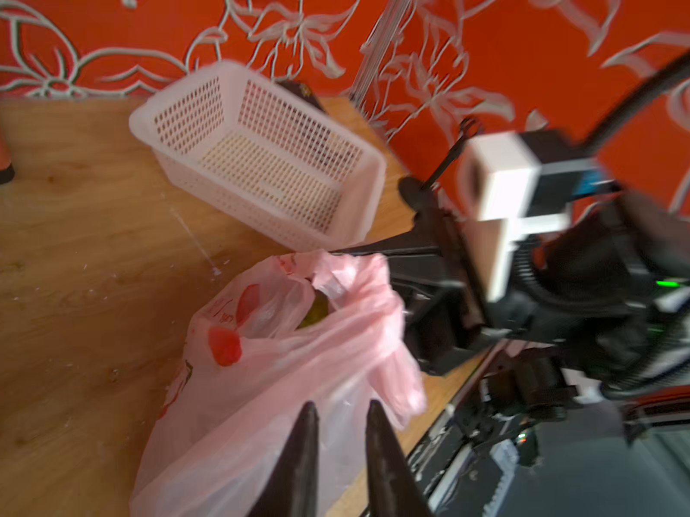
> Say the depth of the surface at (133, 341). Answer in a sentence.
Its depth is about 336mm.
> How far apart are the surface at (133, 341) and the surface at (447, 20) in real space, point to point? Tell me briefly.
Roughly 826mm in a straight line.
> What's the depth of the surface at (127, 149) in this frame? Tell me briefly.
About 452mm.
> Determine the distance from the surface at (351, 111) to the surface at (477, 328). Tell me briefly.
Around 759mm, point to point.
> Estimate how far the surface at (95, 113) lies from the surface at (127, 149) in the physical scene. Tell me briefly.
Around 82mm, point to point.
